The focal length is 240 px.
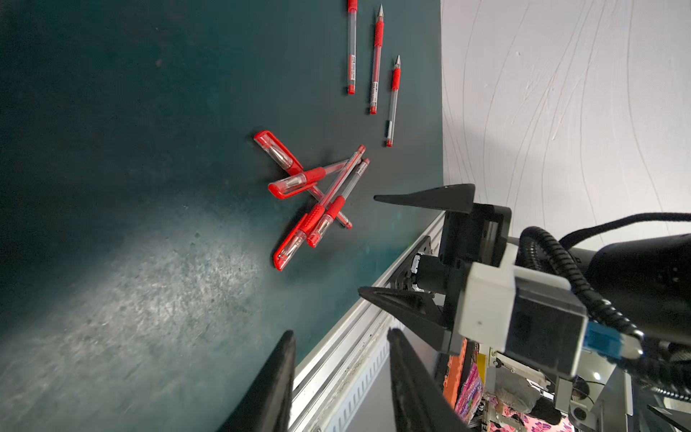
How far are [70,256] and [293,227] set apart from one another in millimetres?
138

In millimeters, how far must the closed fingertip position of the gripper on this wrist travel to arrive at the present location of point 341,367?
240

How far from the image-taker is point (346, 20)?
0.27 meters

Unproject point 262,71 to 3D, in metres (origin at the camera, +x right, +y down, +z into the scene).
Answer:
(-0.061, -0.100, 0.187)

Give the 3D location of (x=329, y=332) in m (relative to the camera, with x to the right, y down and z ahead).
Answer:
(-0.014, 0.132, 0.276)

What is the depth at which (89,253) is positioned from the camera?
0.378 feet

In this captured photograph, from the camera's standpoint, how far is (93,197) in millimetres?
116

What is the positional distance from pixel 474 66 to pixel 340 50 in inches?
19.88

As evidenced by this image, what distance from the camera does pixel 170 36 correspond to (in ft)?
0.45

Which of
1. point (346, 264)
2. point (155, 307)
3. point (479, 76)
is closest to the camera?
point (155, 307)

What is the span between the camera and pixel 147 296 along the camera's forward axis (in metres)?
0.14

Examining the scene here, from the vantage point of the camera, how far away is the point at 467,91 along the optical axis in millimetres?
624

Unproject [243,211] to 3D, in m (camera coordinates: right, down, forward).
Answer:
(-0.073, 0.002, 0.180)

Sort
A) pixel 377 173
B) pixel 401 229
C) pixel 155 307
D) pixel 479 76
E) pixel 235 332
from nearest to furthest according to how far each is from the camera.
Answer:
pixel 155 307 → pixel 235 332 → pixel 377 173 → pixel 401 229 → pixel 479 76

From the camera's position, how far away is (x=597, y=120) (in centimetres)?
50.4

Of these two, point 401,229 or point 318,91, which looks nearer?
point 318,91

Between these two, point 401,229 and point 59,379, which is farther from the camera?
point 401,229

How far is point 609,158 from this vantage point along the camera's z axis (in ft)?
1.66

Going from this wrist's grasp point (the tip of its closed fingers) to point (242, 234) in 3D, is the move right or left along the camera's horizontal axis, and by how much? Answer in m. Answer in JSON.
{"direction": "left", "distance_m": 0.074}

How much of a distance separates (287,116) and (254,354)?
18.6 centimetres

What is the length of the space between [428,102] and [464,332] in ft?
1.58

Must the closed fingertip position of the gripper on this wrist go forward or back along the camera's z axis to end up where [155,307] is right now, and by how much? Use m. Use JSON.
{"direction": "forward", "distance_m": 0.043}

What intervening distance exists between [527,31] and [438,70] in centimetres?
19.9

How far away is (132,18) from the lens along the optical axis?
0.12 meters

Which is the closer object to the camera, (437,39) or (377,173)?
(377,173)

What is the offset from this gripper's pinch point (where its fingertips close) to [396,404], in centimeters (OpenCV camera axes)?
(1.9, 1.4, -1.0)

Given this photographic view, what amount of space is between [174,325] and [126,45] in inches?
5.76
